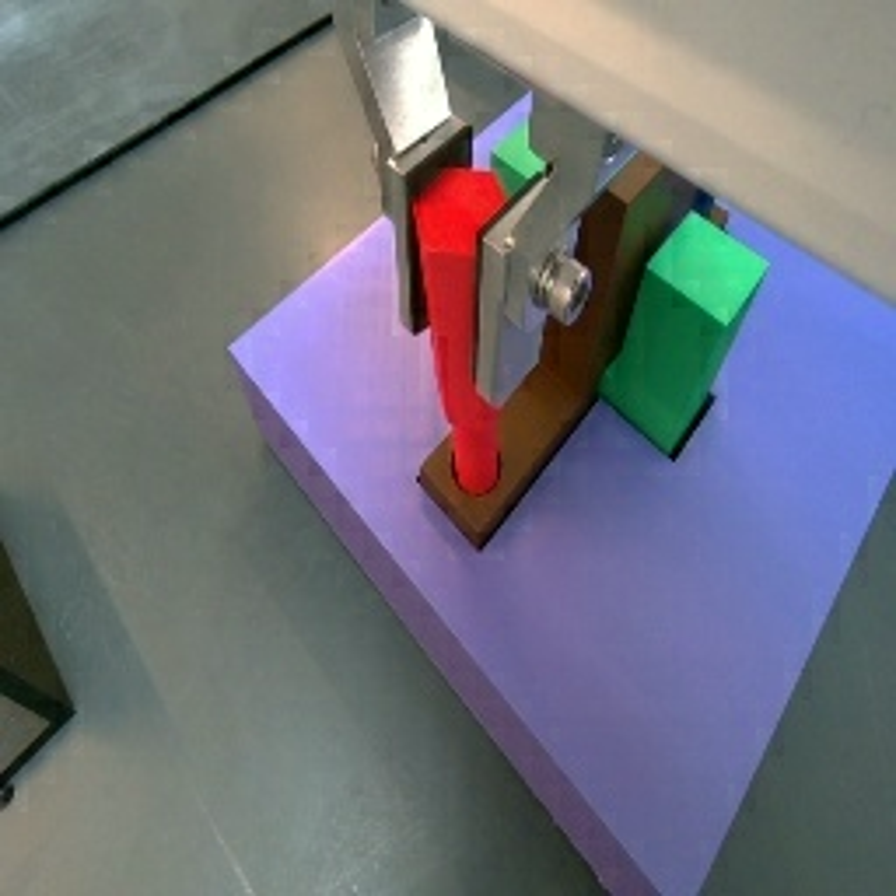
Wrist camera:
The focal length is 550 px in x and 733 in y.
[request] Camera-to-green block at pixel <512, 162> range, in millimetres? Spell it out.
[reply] two hundred eight millimetres
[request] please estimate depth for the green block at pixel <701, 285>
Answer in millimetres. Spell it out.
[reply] one hundred seventy-eight millimetres
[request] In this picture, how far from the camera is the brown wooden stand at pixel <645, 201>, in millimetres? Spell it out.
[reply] one hundred sixty-six millimetres
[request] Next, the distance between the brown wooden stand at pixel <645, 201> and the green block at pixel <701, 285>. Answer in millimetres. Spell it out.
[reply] thirty-one millimetres
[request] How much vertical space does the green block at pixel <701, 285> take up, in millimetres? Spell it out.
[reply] fifty-five millimetres
